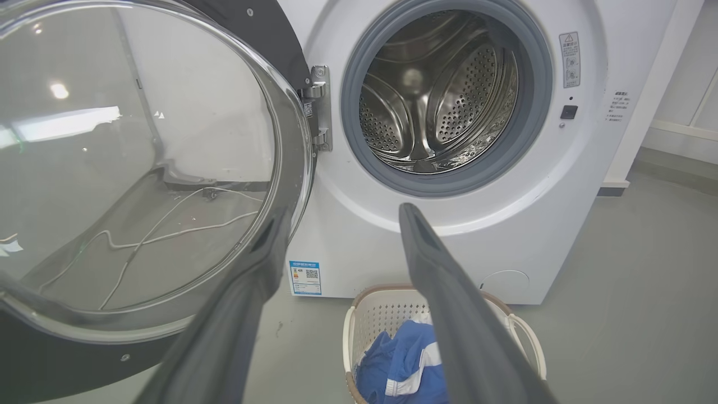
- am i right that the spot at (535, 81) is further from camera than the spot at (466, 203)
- no
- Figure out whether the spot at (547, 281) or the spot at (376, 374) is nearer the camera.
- the spot at (376, 374)
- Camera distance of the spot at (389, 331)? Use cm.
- 58.6 cm
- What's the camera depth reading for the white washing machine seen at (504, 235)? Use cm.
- 54.9 cm
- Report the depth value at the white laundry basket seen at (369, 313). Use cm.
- 55.8 cm
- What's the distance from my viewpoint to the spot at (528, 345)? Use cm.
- 41.6 cm
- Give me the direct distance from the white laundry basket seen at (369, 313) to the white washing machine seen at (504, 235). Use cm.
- 31.5 cm
